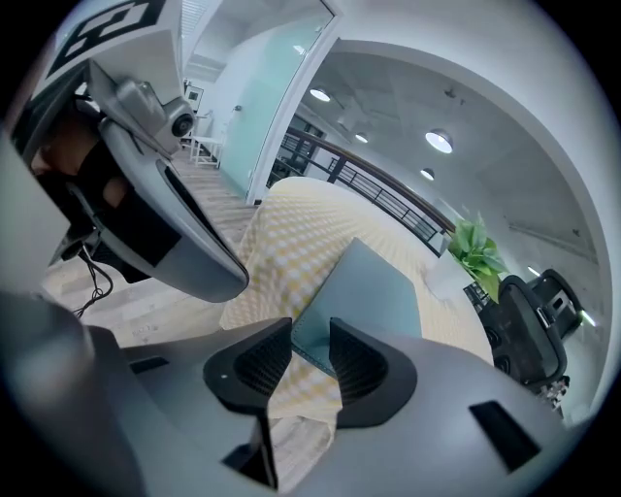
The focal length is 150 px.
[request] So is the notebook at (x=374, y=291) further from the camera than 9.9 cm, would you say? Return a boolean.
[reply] True
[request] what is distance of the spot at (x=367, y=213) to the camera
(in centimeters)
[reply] Roughly 56 cm.
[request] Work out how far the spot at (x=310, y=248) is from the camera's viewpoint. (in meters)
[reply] The camera is 0.20 m from the spot at (x=310, y=248).
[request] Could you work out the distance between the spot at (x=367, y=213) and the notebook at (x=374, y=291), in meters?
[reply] It comes to 0.46 m.
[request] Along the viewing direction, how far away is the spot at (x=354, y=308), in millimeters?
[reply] It's roughly 140 mm from the lens.
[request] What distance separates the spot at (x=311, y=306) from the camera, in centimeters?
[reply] I'd estimate 12 cm.
